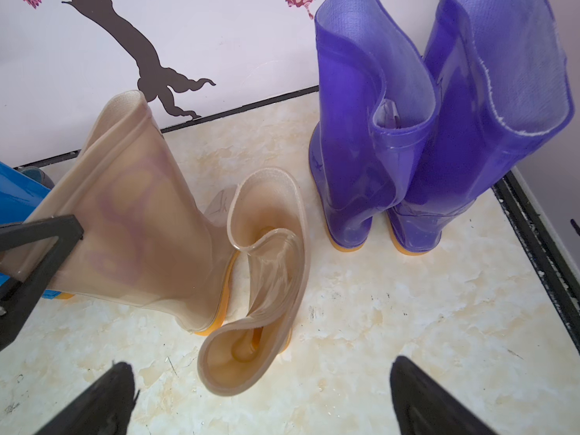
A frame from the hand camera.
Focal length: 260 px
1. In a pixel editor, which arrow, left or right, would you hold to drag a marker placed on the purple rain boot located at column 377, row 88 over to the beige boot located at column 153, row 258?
left
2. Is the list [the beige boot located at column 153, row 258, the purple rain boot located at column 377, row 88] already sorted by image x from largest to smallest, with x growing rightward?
no
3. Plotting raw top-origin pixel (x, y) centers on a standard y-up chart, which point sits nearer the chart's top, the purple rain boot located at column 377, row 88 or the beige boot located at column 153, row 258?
the beige boot
